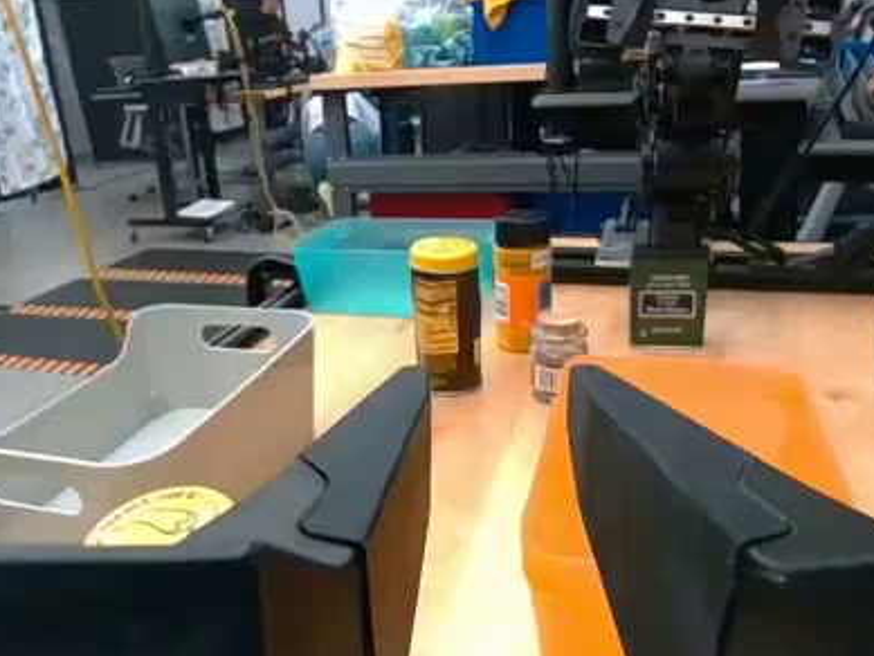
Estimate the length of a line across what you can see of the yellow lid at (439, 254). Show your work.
Real span ≈ 4.7 cm
Edge pixels: (410, 254), (477, 254)
Span in pixels = 477 − 410 = 67 px
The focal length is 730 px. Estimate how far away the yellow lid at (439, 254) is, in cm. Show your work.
Distance from the camera = focal length × real span ÷ span in pixels = 730 × 4.7 ÷ 67 = 51.2 cm
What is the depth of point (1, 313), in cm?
329.1
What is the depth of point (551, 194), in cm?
236.8
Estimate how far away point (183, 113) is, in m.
4.532
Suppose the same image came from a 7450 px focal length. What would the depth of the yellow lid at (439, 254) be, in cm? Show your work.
Distance from the camera = focal length × real span ÷ span in pixels = 7450 × 4.7 ÷ 67 = 522.6 cm
